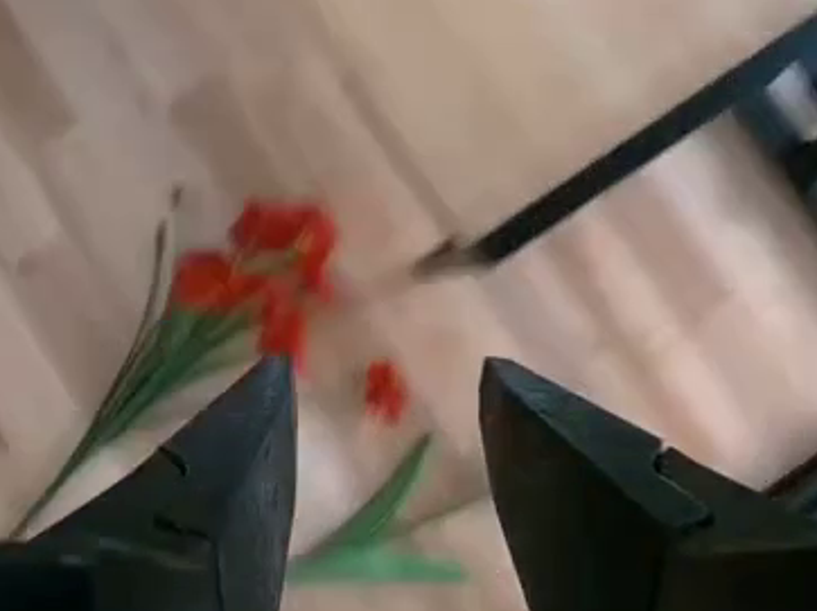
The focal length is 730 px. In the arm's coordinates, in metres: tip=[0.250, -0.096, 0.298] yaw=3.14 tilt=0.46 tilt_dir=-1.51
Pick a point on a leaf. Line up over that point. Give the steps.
Leaf: pixel (373, 562)
Spot straight below the gripper: (366, 344)
Gap right in the picture ≈ 0.003 m
Gap up in the picture ≈ -0.117 m
Picture right, in the arm's axes = (cos(yaw), sin(yaw)) = (cos(3.14), sin(3.14)) = (-1.000, 0.002)
Picture up, in the arm's axes = (-sin(yaw), cos(yaw)) = (-0.002, -1.000)
Move = gap right * picture right + gap up * picture up = 0.003 * (-1.000, 0.002) + (-0.117) * (-0.002, -1.000) = (-0.003, 0.117) m
New position = tip + move = (0.250, -0.096) + (-0.003, 0.117) = (0.247, 0.021) m
Length of the move = sqrt((-0.003)^2 + 0.117^2) = 0.117 m
Lined up already (within 0.02 m)? 0.117 >= 0.02, so no
